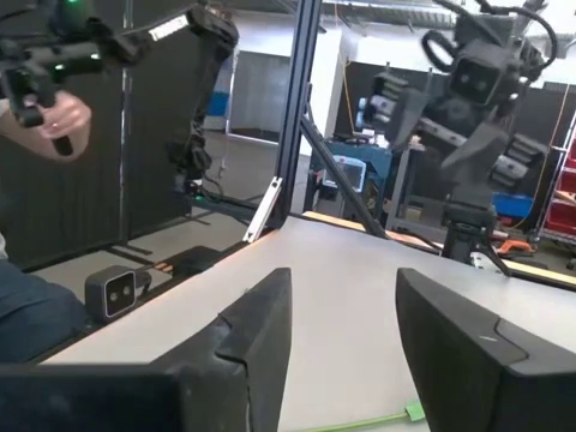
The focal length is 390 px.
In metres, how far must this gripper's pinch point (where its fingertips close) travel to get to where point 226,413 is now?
0.064

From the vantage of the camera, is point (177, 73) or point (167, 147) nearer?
point (167, 147)

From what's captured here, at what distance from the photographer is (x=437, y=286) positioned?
90 mm

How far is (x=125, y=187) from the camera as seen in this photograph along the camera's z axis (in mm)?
2568

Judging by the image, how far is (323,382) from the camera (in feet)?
1.218

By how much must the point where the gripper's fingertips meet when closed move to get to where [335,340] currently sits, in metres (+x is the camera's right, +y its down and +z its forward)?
(0.038, 0.123, 0.334)

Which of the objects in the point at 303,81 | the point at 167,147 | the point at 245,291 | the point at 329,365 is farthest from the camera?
the point at 167,147

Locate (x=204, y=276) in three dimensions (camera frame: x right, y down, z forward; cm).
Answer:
(-11.6, 8.5, 55.2)

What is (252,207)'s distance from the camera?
872 mm

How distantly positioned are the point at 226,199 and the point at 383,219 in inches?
85.62

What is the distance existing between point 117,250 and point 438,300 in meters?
2.663

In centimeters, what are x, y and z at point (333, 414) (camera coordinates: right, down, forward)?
(4.0, 17.3, 33.4)

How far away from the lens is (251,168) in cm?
444.4

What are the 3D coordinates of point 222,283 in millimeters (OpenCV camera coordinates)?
(-89, 93, 539)

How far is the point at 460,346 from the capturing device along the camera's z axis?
0.067m

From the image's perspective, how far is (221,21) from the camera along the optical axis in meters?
0.766

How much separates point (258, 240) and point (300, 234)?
0.325 ft

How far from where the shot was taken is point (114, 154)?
2.436 metres

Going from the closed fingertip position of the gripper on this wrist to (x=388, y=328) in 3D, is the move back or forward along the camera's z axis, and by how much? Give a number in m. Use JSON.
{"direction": "forward", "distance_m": 0.373}

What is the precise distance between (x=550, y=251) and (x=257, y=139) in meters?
3.221

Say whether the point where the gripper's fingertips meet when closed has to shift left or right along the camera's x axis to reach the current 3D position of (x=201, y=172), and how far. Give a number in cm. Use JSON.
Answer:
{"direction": "left", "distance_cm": 21.2}

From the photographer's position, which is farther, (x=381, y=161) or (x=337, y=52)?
(x=337, y=52)

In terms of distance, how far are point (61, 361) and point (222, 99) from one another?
3.742m

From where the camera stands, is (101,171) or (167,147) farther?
(101,171)

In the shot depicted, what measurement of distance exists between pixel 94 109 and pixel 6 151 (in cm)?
52.8

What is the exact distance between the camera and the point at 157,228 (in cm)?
293.1

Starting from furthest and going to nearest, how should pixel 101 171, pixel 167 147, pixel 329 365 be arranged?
pixel 101 171 > pixel 167 147 > pixel 329 365
